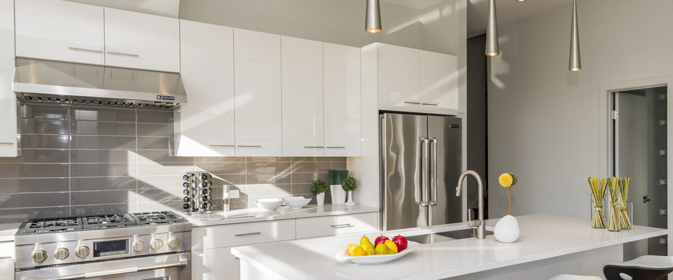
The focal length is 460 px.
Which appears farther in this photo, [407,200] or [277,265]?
[407,200]

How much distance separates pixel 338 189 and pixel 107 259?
1963 mm

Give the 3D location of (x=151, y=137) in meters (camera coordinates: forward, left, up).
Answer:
(3.50, 1.41, 0.02)

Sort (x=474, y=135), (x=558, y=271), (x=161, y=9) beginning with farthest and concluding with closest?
(x=474, y=135), (x=161, y=9), (x=558, y=271)

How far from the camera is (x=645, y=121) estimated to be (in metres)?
4.38

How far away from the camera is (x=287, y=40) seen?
147 inches

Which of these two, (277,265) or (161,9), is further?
(161,9)

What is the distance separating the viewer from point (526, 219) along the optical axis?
322cm

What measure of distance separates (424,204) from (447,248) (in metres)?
1.79

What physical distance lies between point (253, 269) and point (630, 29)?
13.7 feet

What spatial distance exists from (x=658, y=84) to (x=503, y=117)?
5.77 feet

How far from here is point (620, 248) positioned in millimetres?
2967

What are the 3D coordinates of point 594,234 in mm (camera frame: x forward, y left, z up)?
(2611, -1460, -534)

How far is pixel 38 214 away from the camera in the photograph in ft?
10.3

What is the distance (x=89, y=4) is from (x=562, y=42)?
447 centimetres

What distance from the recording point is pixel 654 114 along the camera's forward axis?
4.28 m

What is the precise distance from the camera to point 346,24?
4.52 m

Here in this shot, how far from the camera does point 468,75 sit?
21.4 feet

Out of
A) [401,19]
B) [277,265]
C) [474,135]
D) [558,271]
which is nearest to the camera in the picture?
[277,265]

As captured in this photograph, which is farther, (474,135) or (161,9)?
(474,135)

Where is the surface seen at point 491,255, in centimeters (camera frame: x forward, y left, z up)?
(209, -70, -52)

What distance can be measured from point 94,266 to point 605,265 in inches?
112

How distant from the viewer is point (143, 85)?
3.04 m
